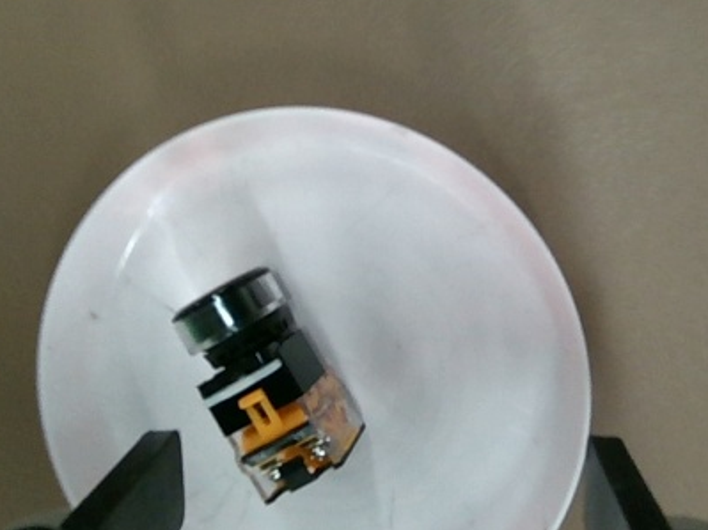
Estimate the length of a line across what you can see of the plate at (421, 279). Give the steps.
Real span: about 18.6 cm
Opposite edges: (38, 366), (586, 366)
Span in the image = 586 - 38 = 548 px
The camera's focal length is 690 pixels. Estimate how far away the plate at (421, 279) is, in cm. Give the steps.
Depth = focal length * real span / span in the image = 690 * 18.6 / 548 = 23.4 cm
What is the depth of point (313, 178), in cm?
23.1
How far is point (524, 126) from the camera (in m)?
0.229
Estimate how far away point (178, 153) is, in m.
0.226
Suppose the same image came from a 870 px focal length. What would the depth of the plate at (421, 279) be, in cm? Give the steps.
Depth = focal length * real span / span in the image = 870 * 18.6 / 548 = 29.5 cm
